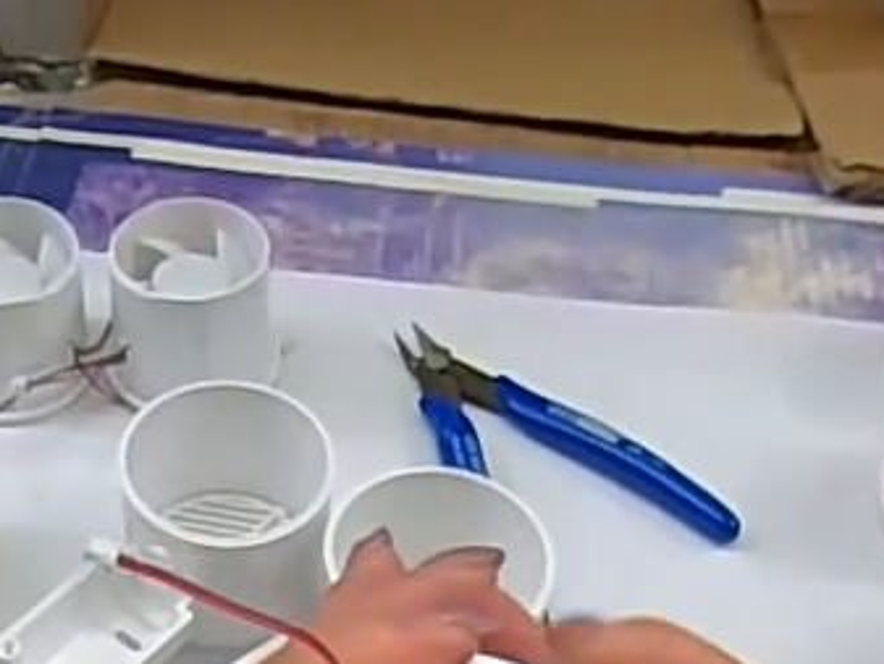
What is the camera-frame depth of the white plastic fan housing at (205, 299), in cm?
48.1
